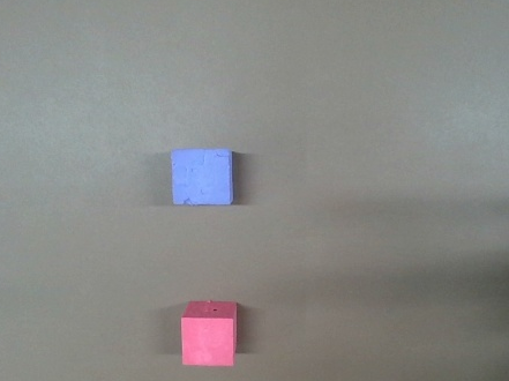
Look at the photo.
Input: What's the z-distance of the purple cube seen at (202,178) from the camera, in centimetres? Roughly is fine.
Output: Approximately 48 centimetres
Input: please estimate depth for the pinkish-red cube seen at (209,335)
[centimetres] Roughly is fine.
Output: Approximately 52 centimetres
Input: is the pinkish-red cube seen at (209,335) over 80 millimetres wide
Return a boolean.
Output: False
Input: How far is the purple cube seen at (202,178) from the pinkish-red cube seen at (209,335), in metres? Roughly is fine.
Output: Approximately 0.18 metres
